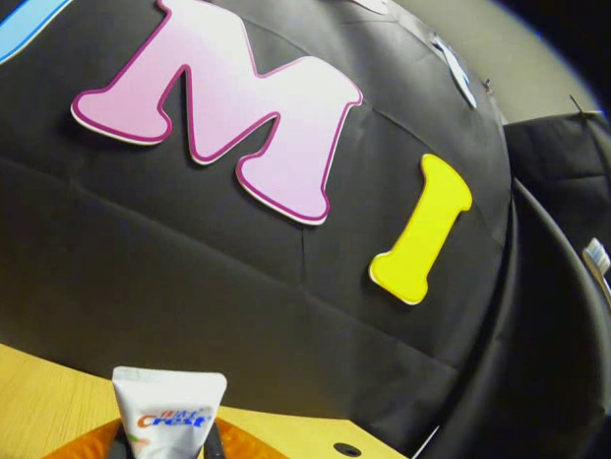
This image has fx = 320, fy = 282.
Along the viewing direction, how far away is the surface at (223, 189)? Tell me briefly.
Maybe 37.6 centimetres.

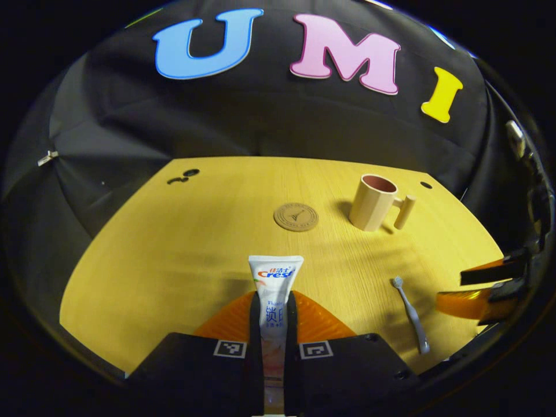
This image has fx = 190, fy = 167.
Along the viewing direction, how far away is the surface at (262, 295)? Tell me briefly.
Maybe 12.0 centimetres.

